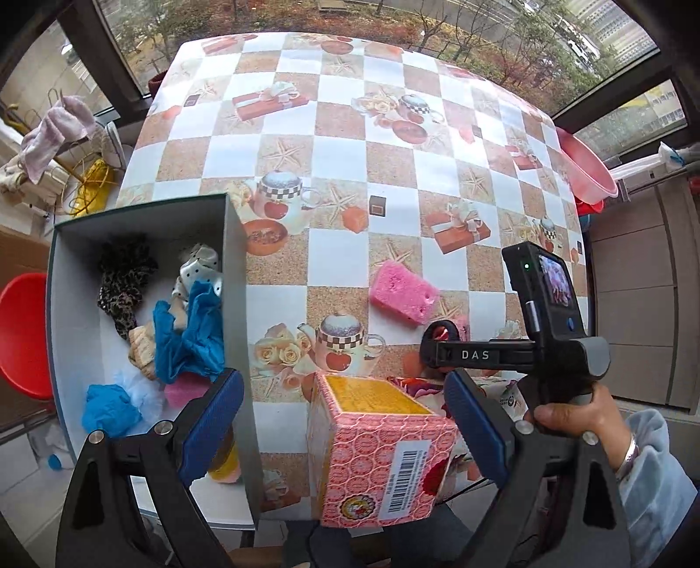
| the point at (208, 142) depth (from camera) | 10 inches |
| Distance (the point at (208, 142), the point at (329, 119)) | 6 inches |
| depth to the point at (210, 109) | 10 inches |
